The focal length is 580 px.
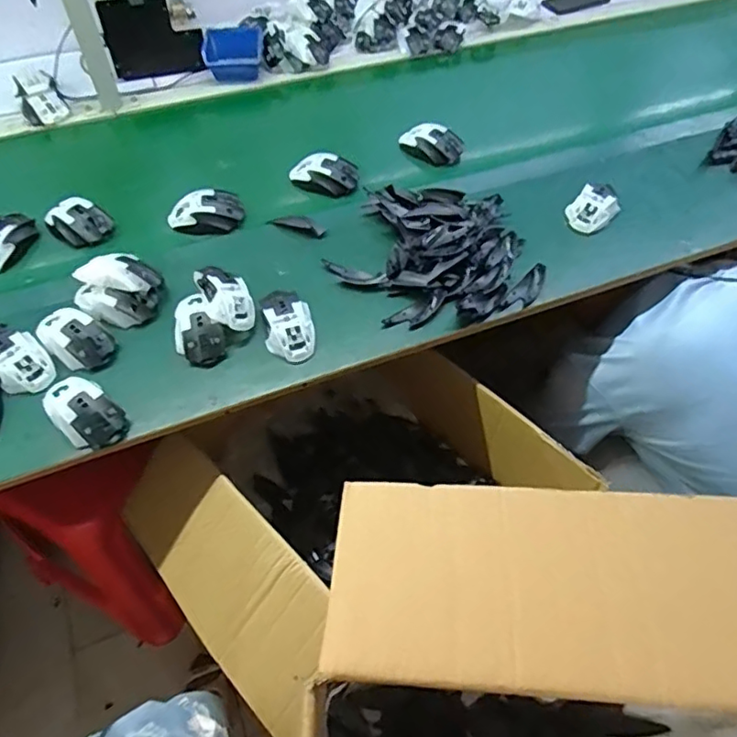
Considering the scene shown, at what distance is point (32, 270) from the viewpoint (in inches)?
34.88

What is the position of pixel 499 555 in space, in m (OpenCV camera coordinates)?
(0.115, 0.166, 0.514)

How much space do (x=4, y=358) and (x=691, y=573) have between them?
797 millimetres

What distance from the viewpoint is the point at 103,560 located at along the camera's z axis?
3.602 feet

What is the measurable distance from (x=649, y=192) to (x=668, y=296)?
0.693ft

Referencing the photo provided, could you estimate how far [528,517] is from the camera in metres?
0.53

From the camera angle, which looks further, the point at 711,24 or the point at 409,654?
the point at 711,24

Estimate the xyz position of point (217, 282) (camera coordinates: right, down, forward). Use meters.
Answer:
(-0.205, -0.117, 0.792)

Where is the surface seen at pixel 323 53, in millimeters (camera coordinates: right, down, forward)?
(-98, -677, 1250)

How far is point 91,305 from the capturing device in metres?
0.81

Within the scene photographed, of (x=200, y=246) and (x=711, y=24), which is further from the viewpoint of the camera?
(x=711, y=24)

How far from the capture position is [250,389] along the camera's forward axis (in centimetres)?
77.6

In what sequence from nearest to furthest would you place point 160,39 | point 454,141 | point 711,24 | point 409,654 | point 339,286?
point 409,654 < point 339,286 < point 454,141 < point 160,39 < point 711,24

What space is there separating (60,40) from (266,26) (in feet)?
1.40

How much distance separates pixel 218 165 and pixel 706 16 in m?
1.40

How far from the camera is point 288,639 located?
69.8 centimetres

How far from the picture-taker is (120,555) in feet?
3.55

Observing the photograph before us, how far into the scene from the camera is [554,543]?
0.51 meters

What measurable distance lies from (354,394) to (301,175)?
40.1 cm

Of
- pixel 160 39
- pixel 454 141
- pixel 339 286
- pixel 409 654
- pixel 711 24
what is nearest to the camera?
pixel 409 654

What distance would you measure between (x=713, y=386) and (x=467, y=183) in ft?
1.67

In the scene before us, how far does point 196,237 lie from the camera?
0.92 m

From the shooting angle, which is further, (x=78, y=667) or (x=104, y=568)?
(x=78, y=667)
